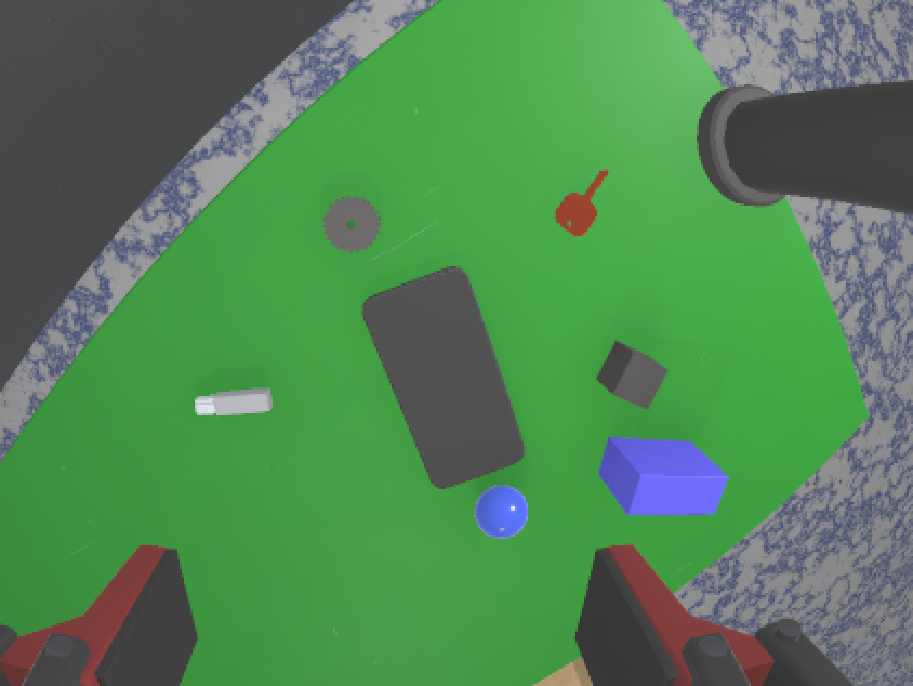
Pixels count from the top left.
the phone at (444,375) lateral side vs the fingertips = Right
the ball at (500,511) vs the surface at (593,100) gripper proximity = The ball at (500,511)
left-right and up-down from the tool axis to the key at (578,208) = Right by 5.0 inches; up by 3.1 inches
